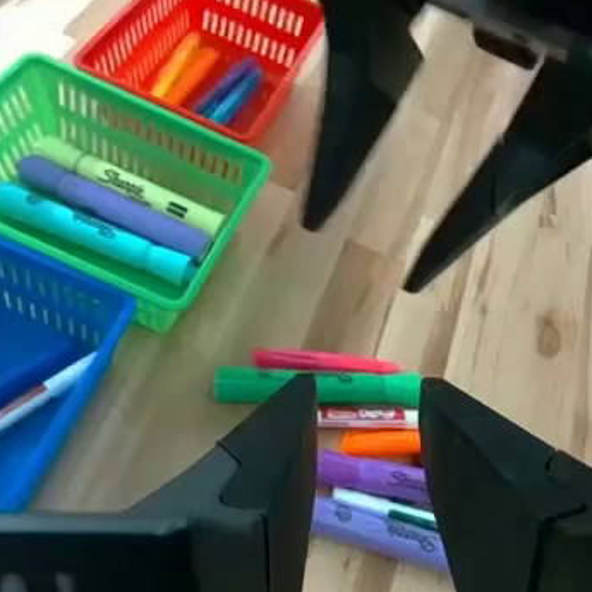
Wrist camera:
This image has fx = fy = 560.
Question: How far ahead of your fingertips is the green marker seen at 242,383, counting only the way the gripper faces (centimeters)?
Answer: Roughly 17.2 cm.

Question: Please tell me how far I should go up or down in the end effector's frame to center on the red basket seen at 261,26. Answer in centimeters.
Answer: 11.2 cm up.

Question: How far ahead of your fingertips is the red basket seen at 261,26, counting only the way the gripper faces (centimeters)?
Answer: Roughly 36.4 cm.

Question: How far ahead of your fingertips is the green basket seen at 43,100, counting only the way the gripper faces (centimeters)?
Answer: Roughly 24.8 cm.

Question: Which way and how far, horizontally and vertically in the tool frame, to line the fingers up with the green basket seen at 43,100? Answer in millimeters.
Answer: 178 mm to the left and 60 mm up.

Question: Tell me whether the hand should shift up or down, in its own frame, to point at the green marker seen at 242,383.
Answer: Down.

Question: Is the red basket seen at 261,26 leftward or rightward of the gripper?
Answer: Left.

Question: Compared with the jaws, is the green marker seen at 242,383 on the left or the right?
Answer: Left.

